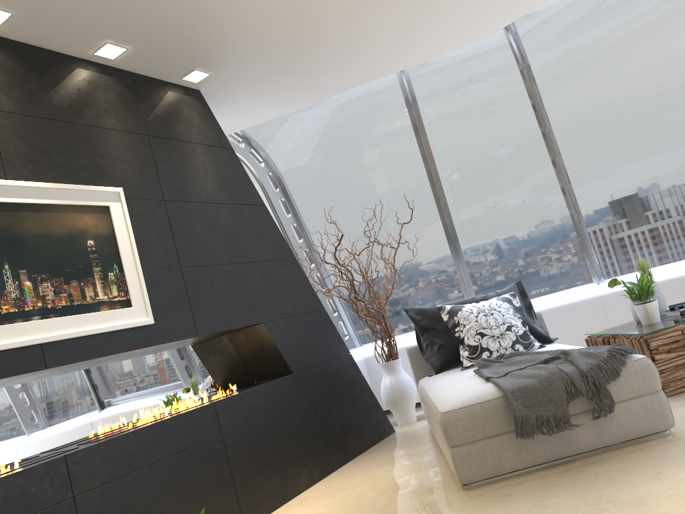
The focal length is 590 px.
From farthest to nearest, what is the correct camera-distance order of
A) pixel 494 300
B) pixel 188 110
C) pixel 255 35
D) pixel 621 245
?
pixel 621 245 > pixel 494 300 > pixel 188 110 > pixel 255 35

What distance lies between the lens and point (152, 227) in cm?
355

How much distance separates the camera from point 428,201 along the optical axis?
622 cm

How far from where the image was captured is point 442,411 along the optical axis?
316 centimetres

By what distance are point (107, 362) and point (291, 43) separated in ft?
7.73

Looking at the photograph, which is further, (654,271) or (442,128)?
(442,128)

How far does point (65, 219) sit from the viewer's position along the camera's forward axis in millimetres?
3072

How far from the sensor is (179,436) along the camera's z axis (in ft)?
10.7

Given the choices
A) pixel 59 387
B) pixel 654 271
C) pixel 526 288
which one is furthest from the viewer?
pixel 526 288

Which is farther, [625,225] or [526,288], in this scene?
[526,288]

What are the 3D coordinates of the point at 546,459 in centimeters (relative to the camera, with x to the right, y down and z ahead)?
(105, 104, 305)

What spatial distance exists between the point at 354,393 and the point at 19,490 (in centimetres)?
270

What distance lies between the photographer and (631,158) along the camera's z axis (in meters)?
5.52

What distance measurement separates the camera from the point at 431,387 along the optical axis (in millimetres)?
4074

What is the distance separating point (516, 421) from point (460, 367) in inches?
57.5

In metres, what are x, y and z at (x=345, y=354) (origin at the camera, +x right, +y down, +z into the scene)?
(0.02, 0.79, 4.84)

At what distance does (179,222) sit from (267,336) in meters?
1.01

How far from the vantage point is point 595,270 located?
19.3 ft

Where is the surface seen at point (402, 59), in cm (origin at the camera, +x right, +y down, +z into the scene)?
(48, -157, 474)

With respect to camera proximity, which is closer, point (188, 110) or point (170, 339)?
point (170, 339)

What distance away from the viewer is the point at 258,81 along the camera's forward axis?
14.5 feet

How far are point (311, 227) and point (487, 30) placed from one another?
2.76 meters

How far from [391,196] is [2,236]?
13.5 ft
